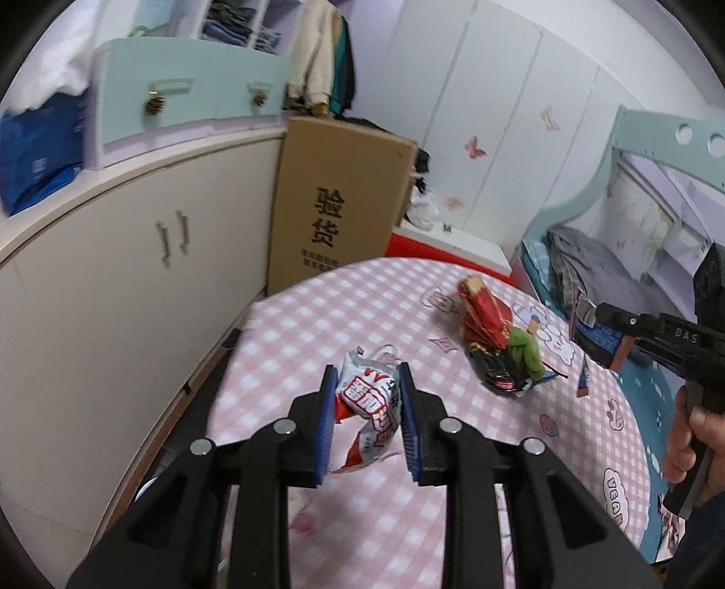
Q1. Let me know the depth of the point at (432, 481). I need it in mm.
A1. about 65 millimetres

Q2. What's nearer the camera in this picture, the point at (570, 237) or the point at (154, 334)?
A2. the point at (154, 334)

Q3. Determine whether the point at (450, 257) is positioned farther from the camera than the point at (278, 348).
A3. yes

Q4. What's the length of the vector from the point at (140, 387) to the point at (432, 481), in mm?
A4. about 799 millimetres

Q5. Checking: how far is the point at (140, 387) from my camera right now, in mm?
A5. about 541 millimetres

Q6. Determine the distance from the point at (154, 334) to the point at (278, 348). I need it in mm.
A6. about 575 millimetres

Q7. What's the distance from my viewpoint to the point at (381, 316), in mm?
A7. about 305 millimetres

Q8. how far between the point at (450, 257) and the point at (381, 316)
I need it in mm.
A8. about 1120 millimetres

